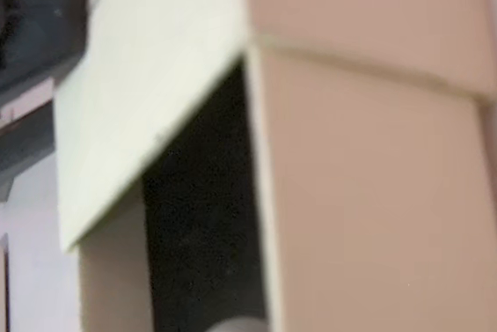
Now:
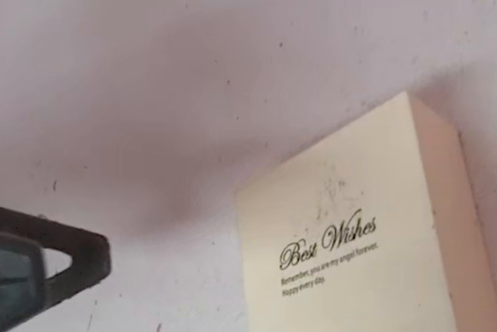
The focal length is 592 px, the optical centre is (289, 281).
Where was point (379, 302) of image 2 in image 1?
out of view
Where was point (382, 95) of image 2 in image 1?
out of view
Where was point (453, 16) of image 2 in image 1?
out of view
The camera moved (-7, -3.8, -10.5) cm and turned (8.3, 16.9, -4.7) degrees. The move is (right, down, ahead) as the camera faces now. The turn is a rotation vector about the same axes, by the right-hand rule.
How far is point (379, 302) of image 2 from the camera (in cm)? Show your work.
In image 1: out of view, so can't triangulate
Depth ≈ 18.7 cm
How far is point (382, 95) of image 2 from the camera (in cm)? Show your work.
In image 1: out of view, so can't triangulate
Depth ≈ 24.3 cm
